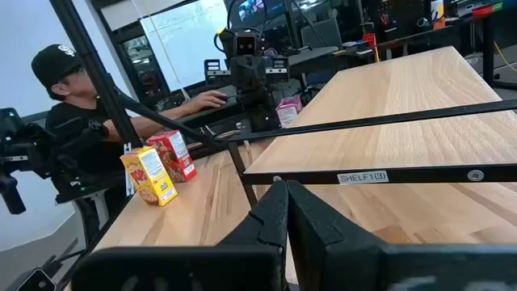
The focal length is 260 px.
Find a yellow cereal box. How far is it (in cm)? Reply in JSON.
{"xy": [157, 192], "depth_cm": 55.1}
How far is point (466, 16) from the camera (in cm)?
241.2
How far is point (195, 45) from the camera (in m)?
3.396
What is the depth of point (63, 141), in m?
0.735
